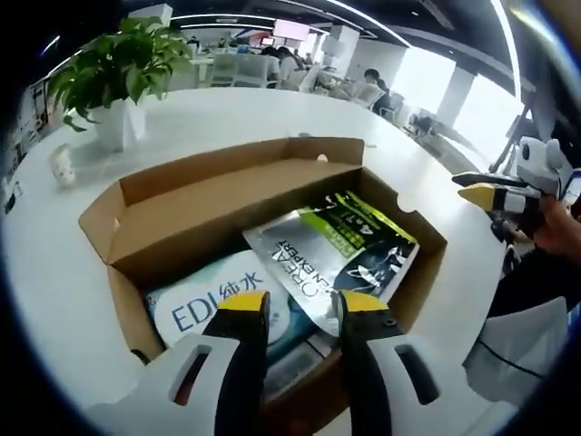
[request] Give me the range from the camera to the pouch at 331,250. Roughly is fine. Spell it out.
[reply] seventeen centimetres
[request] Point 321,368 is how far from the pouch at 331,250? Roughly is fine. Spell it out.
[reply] twelve centimetres
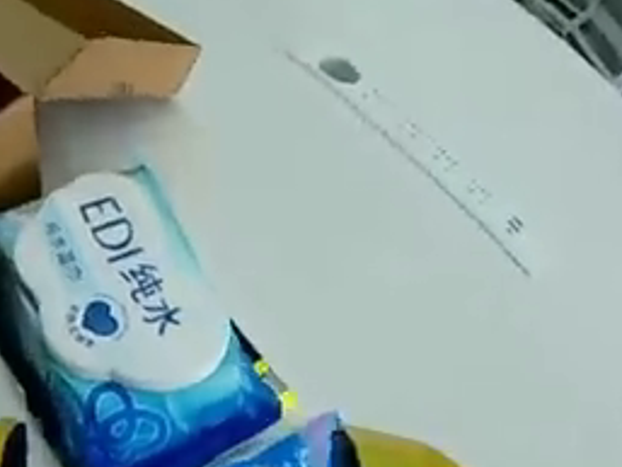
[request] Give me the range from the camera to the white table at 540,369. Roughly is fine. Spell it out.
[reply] thirty-five centimetres
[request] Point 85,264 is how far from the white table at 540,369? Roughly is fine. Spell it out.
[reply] thirty-two centimetres
